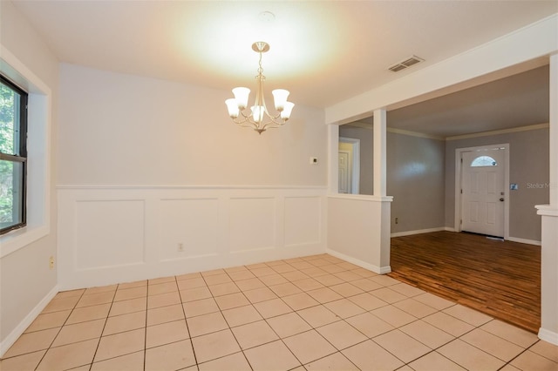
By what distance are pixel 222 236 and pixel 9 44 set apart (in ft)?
8.47

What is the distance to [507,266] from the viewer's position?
12.0 feet

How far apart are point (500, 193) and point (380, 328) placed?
5412mm

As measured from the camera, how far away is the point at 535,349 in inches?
70.9

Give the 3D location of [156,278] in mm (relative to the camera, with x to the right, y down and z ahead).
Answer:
(-1451, 1100, 3057)

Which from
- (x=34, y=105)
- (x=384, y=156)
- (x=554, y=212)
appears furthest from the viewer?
(x=384, y=156)

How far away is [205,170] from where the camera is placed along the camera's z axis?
3326 millimetres

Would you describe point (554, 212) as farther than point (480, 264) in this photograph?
No

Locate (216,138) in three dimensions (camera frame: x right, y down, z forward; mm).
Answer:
(-817, -623, 3381)

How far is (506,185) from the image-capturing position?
5453 millimetres

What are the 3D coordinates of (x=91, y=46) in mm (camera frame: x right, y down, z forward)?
(-1717, -1271, 2357)

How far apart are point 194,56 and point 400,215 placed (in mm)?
5124

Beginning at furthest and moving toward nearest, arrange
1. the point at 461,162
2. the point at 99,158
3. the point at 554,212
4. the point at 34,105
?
the point at 461,162 > the point at 99,158 > the point at 34,105 > the point at 554,212

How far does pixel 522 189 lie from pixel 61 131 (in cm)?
768

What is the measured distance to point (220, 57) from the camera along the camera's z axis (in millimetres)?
2529

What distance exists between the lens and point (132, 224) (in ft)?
9.75

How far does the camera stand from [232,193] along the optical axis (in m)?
3.49

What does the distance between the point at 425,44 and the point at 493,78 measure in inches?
28.0

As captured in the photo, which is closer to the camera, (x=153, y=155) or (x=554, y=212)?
(x=554, y=212)

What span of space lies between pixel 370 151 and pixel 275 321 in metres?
4.19

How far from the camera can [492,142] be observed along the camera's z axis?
5.68 meters

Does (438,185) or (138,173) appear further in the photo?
(438,185)

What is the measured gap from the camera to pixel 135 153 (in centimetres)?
297
